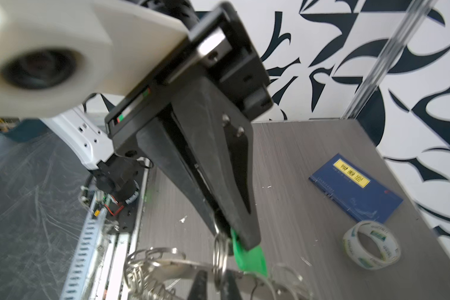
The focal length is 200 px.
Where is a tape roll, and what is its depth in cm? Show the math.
Position in the image: (370, 228)
Edges: (353, 260), (390, 231)
Size in the image = √((390 - 353)² + (260 - 231)²) = 47 px
Physical size ≈ 10.2 cm
Distance = focal length · physical size / size in the image = 200 · 10.2 / 47 = 43.4 cm
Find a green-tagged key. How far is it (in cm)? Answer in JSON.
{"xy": [250, 261], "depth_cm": 10.3}
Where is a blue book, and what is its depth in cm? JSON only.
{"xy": [358, 193], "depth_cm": 52.4}
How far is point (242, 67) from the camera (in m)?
0.111
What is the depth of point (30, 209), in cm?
49.2
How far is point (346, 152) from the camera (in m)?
0.631
